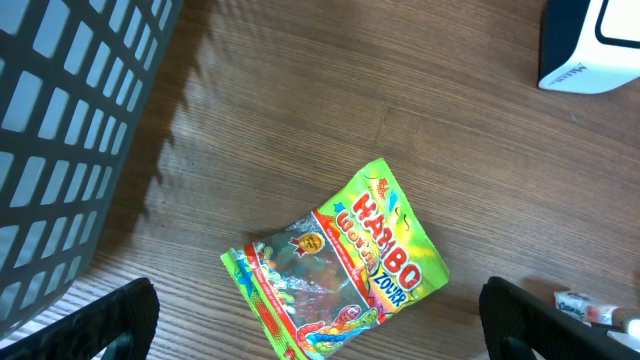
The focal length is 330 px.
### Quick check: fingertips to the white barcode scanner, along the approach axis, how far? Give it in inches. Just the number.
10.0

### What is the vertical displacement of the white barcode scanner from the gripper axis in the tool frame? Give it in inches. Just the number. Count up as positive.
2.2

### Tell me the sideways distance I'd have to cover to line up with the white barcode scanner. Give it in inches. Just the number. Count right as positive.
9.9

